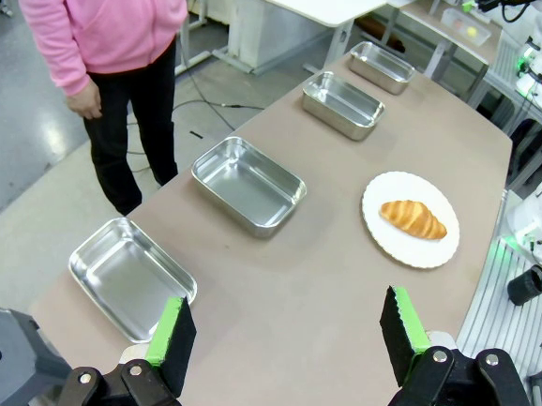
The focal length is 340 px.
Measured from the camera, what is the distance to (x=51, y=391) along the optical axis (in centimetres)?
99.4

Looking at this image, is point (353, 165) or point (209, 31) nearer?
point (353, 165)

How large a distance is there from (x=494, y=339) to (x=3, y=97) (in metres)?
3.01

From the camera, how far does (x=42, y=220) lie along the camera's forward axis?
56.67 inches

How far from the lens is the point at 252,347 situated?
47.8 centimetres

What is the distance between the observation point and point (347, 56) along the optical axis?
3.101 feet

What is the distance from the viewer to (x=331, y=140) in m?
0.75

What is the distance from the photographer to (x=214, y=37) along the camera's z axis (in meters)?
2.49

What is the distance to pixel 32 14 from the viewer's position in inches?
19.60

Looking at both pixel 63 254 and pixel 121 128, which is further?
pixel 63 254

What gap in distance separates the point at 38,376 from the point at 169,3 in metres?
1.09

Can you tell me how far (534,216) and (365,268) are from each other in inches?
25.70

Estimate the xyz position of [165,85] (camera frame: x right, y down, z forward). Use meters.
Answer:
(-0.346, -0.389, 1.043)

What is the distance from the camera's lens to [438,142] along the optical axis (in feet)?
2.67

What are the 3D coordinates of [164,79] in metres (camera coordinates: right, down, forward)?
(-0.341, -0.402, 1.014)

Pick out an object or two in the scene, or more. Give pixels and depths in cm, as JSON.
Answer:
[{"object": "bread", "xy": [414, 218], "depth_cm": 61.2}]

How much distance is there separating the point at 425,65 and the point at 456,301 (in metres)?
2.92

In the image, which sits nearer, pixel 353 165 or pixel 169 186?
pixel 169 186
